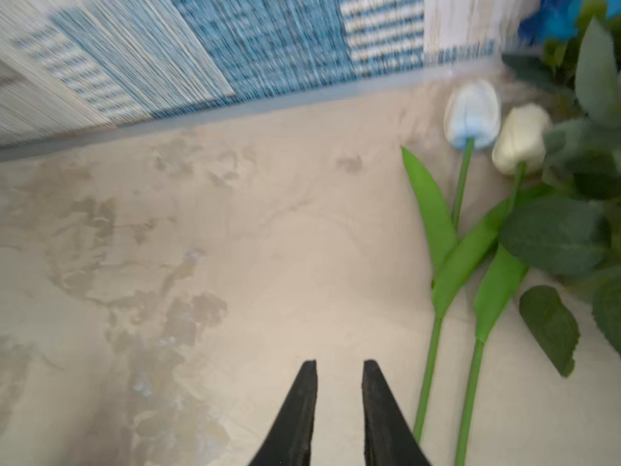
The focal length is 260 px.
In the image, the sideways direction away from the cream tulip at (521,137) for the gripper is left.
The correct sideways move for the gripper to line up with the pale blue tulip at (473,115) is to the right.
